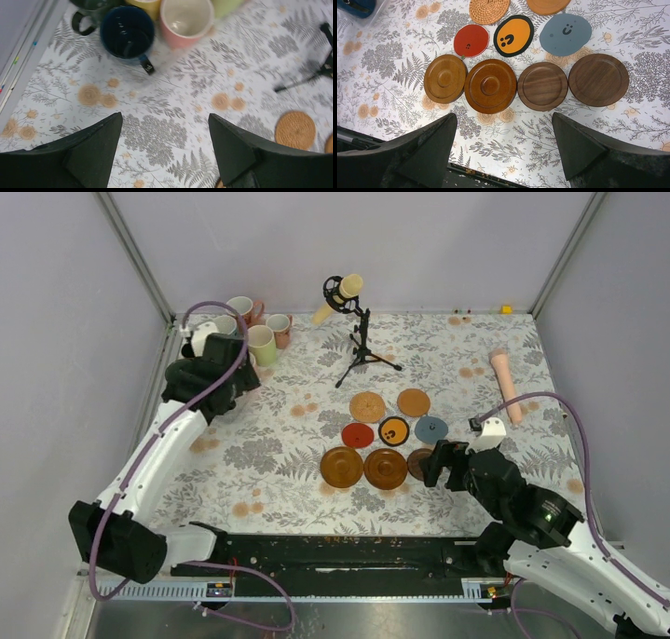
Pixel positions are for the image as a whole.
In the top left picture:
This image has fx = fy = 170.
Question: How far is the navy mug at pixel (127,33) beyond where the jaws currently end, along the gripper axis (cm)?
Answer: about 23.7 centimetres

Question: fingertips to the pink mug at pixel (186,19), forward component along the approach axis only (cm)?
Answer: about 25.8 centimetres

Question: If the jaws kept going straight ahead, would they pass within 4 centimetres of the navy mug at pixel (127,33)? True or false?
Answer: false

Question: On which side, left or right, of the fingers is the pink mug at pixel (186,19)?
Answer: right

